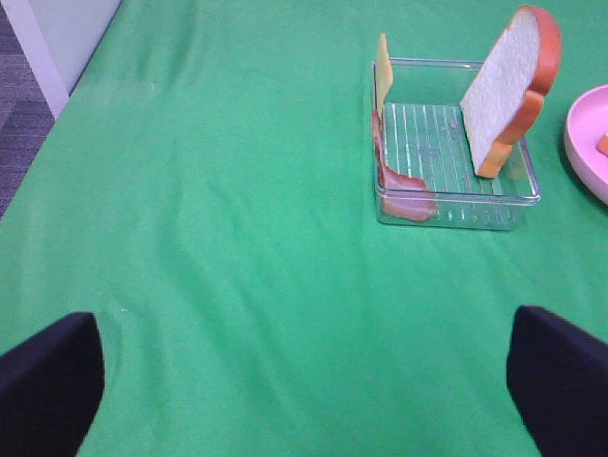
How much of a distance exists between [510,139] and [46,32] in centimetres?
47.6

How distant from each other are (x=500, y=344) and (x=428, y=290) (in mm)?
66

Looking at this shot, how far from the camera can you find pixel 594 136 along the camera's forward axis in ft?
1.743

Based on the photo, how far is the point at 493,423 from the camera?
357 millimetres

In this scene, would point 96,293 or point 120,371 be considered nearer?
point 120,371

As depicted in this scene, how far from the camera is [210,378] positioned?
37.2 cm

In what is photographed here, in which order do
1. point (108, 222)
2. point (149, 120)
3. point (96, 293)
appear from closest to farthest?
point (96, 293), point (108, 222), point (149, 120)

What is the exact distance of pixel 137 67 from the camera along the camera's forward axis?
60.0 centimetres

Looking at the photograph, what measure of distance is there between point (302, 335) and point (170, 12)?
1.630 ft

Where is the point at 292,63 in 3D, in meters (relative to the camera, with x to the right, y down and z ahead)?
(-0.014, -0.199, 0.611)

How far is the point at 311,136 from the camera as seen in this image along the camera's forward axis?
53.2 cm

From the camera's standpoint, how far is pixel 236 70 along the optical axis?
60.0 centimetres

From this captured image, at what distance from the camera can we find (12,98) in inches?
69.56

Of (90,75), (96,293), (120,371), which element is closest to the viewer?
(120,371)

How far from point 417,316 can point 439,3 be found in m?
0.493

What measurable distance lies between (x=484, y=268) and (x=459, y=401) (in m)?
0.119

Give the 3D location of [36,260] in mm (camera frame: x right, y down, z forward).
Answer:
(-223, 27, 432)

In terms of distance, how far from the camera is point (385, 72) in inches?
18.90

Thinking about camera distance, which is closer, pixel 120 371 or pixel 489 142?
pixel 120 371

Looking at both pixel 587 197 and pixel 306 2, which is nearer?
pixel 587 197

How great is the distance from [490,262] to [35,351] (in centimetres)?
40.0

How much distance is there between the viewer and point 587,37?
0.655 meters

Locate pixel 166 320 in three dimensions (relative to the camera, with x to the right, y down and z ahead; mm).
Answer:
(-106, 71, 399)
